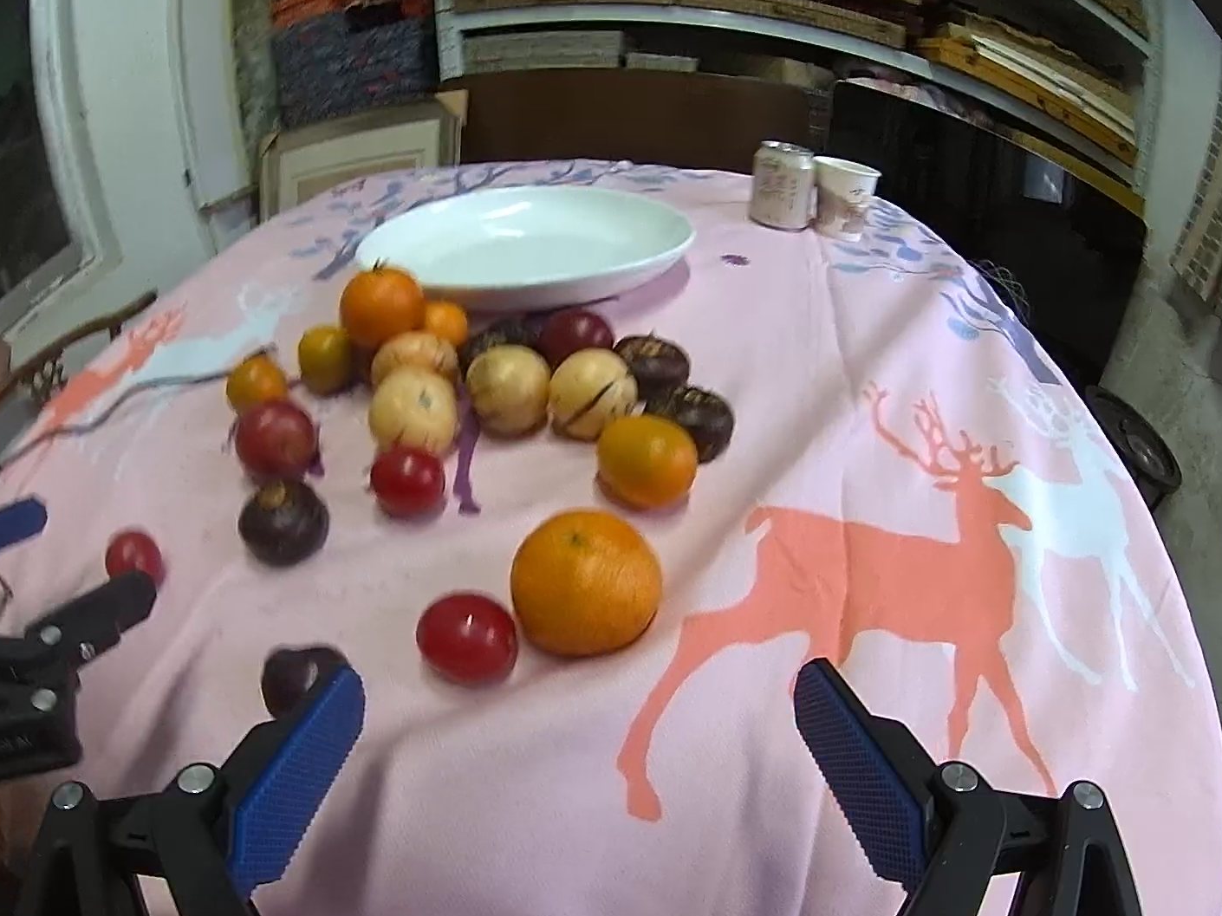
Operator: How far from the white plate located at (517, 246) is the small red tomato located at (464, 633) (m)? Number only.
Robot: 0.355
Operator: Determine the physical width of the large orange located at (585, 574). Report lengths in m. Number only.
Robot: 0.045
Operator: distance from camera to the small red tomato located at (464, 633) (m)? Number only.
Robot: 0.157
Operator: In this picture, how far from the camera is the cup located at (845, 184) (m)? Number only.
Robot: 0.415
